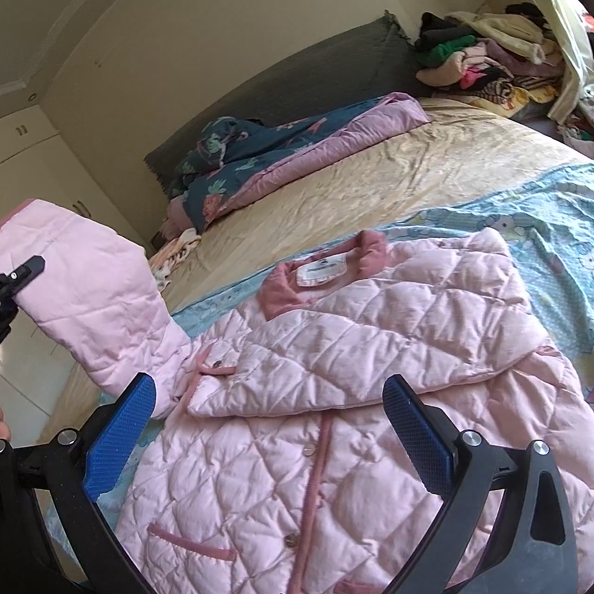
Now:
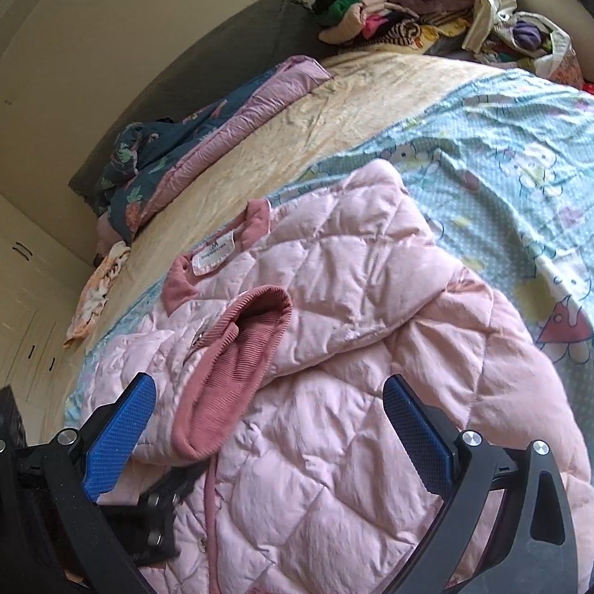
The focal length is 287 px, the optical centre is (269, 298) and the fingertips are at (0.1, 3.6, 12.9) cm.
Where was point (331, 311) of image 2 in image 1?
[454, 351]
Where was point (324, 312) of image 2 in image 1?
[448, 350]
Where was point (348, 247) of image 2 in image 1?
[473, 302]
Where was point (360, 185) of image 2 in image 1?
[479, 249]
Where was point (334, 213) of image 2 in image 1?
[460, 269]
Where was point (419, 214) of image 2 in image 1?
[523, 287]
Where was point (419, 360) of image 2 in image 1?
[514, 399]
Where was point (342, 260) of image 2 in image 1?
[468, 312]
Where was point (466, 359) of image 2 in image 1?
[545, 403]
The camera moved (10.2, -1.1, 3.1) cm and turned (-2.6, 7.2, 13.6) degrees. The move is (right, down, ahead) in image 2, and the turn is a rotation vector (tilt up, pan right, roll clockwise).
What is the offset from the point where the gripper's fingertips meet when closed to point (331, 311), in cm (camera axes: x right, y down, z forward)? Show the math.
Match in image 1: (454, 351)
Lens distortion: too large to triangulate
Depth: about 21.4 cm
Right of the camera = (x - centre x) * depth / focal length = (331 - 269) * 21.4 / 287 = 4.6 cm
Down from the camera = (y - centre y) * depth / focal length = (311 - 298) * 21.4 / 287 = 1.0 cm
Offset = (right, down, depth) - fingertips = (4.6, 1.0, 21.4) - (0.1, 3.6, 12.9) = (4.5, -2.6, 8.5) cm
Is that point where the fingertips would close? no
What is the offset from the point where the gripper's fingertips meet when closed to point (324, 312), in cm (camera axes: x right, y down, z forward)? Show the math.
Match in image 1: (448, 350)
Lens distortion: too large to triangulate
Depth: about 21.8 cm
Right of the camera = (x - centre x) * depth / focal length = (324 - 269) * 21.8 / 287 = 4.2 cm
Down from the camera = (y - centre y) * depth / focal length = (312 - 298) * 21.8 / 287 = 1.1 cm
Offset = (right, down, depth) - fingertips = (4.2, 1.1, 21.8) - (0.1, 3.6, 12.9) = (4.1, -2.5, 8.9) cm
Is that point where the fingertips would close? no
